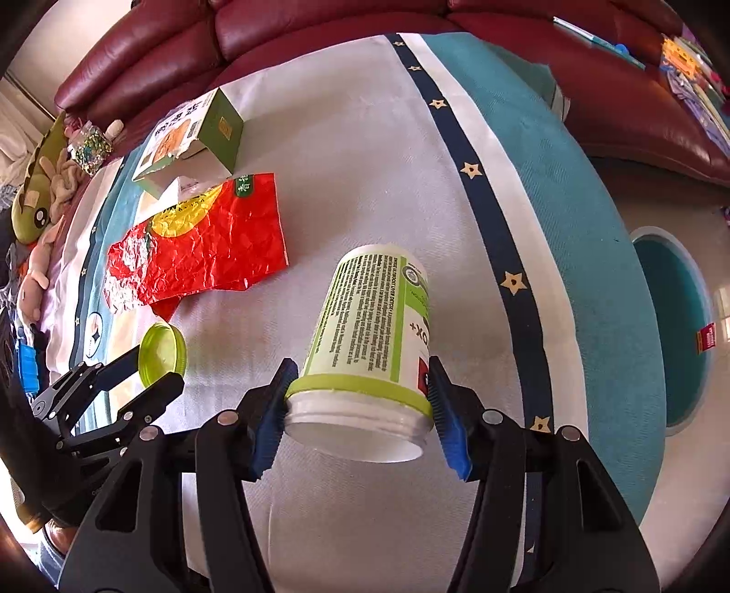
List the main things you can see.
White and green bottle, green lid, red packet, small box, plush toys, teal bin, sofa, grippers

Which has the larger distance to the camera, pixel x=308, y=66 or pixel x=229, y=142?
pixel x=308, y=66

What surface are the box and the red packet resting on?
They are on a table covered with a grey and teal cloth that has a navy stripe with stars.

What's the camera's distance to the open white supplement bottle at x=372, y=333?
0.098 m

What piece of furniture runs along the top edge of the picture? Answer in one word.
Sofa

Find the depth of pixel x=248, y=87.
0.308 m

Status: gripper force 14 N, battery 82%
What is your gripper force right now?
14 N

